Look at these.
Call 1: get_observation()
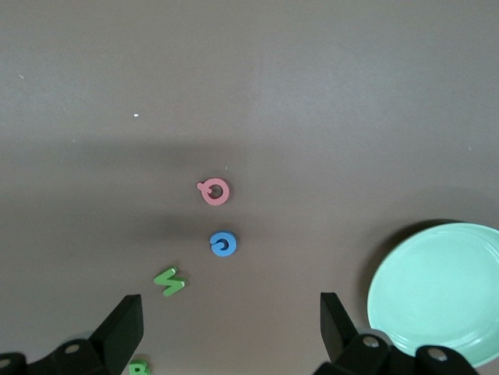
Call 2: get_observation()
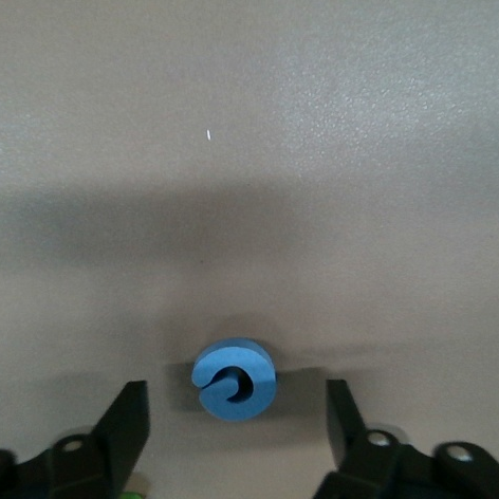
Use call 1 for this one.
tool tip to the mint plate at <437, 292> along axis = 20.5 cm.
